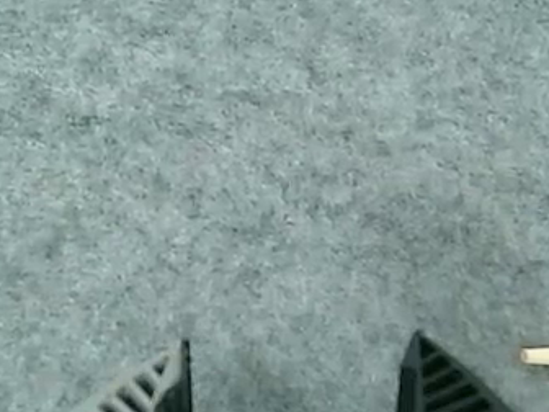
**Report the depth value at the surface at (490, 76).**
approx. 20.5 cm

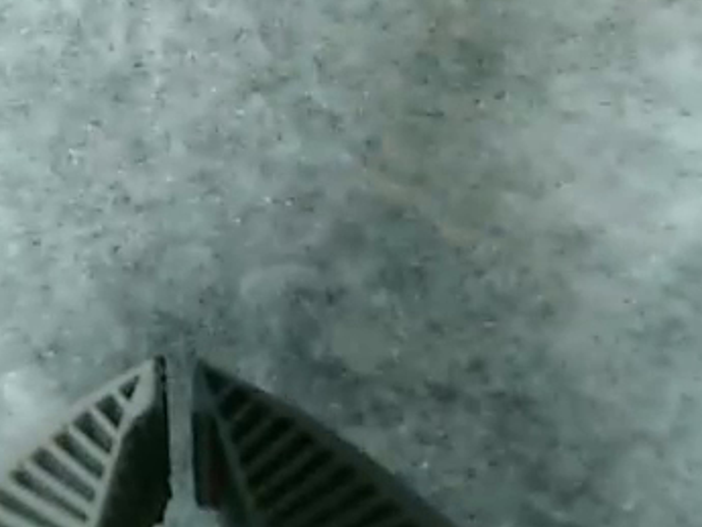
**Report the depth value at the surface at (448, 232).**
approx. 14.2 cm

